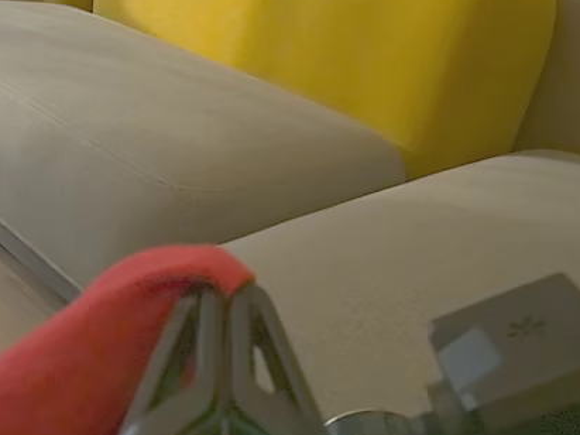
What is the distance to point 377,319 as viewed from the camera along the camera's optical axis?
60.8 centimetres

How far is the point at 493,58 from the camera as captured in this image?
120.1 cm

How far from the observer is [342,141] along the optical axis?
111.4 cm

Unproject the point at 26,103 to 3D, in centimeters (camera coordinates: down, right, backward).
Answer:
(-17.7, -41.2, -105.3)

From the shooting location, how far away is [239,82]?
1264mm

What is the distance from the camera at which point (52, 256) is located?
3.414 ft

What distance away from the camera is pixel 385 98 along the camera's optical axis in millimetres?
1242

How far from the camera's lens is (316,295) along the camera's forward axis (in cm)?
62.6

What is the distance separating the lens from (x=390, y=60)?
122.7 centimetres

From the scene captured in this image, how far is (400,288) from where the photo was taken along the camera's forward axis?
66.1 centimetres

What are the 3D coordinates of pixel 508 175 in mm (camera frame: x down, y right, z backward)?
(-63, 328, -1074)

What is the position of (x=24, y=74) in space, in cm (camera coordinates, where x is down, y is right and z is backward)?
(-23.9, -44.2, -112.4)
